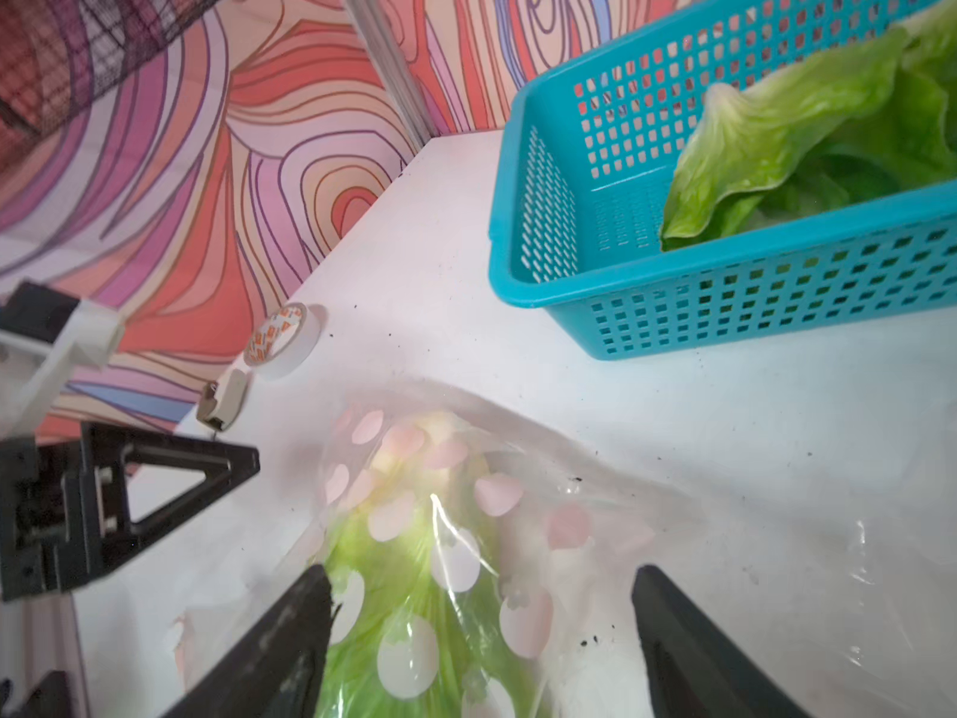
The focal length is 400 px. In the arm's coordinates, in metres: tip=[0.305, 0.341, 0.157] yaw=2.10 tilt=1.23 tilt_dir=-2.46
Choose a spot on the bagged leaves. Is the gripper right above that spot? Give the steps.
Bagged leaves: pixel (410, 595)
Going straight down, the gripper lands at: (600, 671)
Offset right in the image ≈ -0.062 m
Offset up in the image ≈ 0.019 m
Image right, in the arm's axes = (cos(yaw), sin(yaw)) = (cos(2.10), sin(2.10)) = (-0.505, 0.863)
Image up, in the arm's axes = (-sin(yaw), cos(yaw)) = (-0.863, -0.505)
Move = offset right × image right + offset up × image up = -0.062 × (-0.505, 0.863) + 0.019 × (-0.863, -0.505) = (0.015, -0.063) m
Goal = tip + move = (0.305, 0.341) + (0.015, -0.063) = (0.320, 0.278) m
Distance to move = √(0.015² + (-0.063)²) = 0.065 m
Lined up (within 0.02 m)? 0.065 ≥ 0.02, so no
